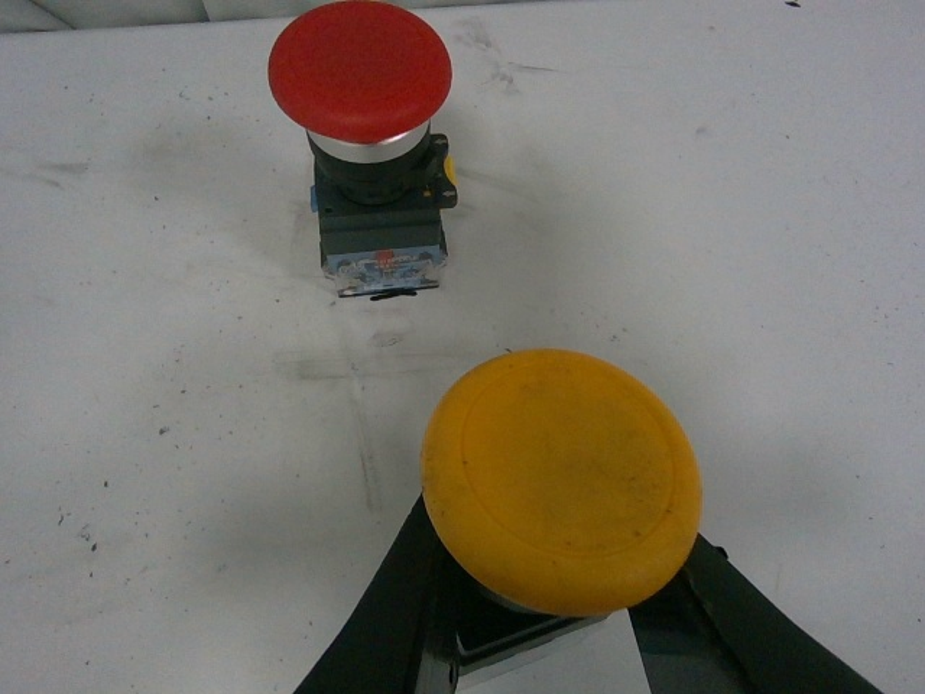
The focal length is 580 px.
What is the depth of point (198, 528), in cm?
15.4
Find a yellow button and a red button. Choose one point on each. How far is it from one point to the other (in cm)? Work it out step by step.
Yellow button: at (560, 476), depth ≈ 7.1 cm
Red button: at (362, 73), depth ≈ 12.2 cm
Offset in the image plane ≈ 8.2 cm
Depth offset = 12.2 − 7.1 = 5.1 cm
Total distance = √(offset in the image plane² + depth offset²) = √(8.2² + 5.1²) = 9.7 cm
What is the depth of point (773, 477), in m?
0.169
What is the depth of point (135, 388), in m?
0.167
